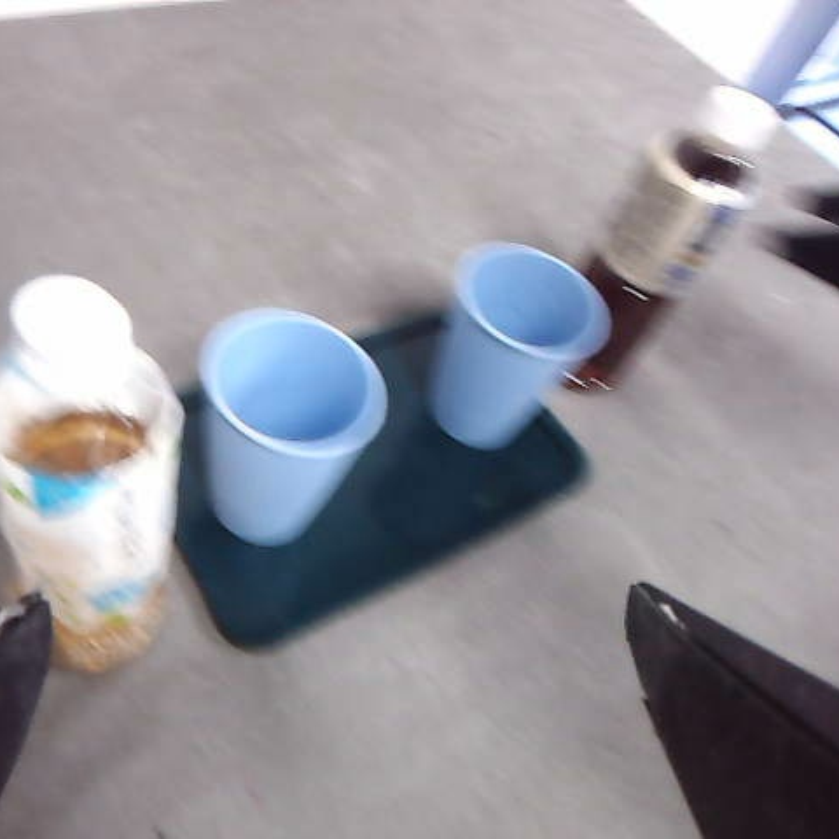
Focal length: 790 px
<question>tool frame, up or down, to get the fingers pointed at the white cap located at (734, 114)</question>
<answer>You'd move up.</answer>
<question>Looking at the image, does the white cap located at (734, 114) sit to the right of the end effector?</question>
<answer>Yes</answer>
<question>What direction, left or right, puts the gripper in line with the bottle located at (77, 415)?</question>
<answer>The answer is left.</answer>
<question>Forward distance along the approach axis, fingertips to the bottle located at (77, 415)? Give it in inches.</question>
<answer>Looks like 5.4 in.</answer>
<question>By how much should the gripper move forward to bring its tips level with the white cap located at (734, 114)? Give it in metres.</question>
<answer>I'd say 0.350 m.</answer>
